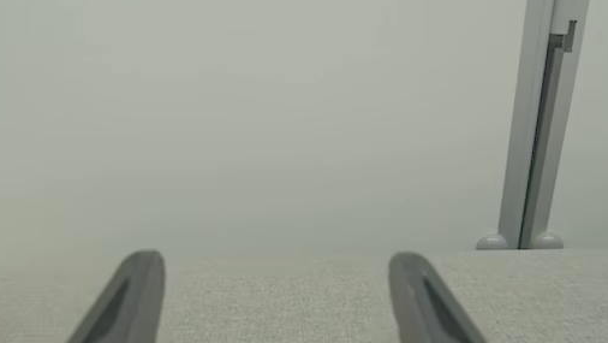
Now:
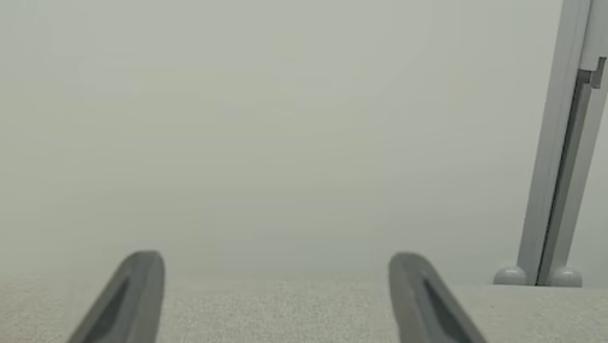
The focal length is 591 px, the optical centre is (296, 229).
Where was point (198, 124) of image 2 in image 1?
[173, 107]
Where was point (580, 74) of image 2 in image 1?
[552, 39]
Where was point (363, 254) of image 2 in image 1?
[344, 232]
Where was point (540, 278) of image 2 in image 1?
[521, 243]
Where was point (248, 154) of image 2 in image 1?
[224, 135]
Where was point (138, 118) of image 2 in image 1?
[112, 104]
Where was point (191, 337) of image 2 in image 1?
[168, 315]
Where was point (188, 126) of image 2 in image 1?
[162, 110]
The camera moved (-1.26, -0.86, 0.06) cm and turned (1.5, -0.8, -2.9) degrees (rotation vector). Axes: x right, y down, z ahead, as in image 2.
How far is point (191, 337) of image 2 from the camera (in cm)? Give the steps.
In image 1: (168, 315)
Lens distortion: small
With the camera's turn undone = (168, 315) rotated by (-1.5, 0.8, 2.9) degrees = (172, 324)
Disparity in x = 172 − 191 = -19 px
Pixels from centre = 172 − 296 = -124 px
Depth = (focal length × move right − pixels from centre × move ahead) / disparity = (591 × (-1.26) − (-124) × 0.06) / (-19) = (-744.66 − (-7.44)) / (-19) = -737.22 / (-19) = 38.8 cm
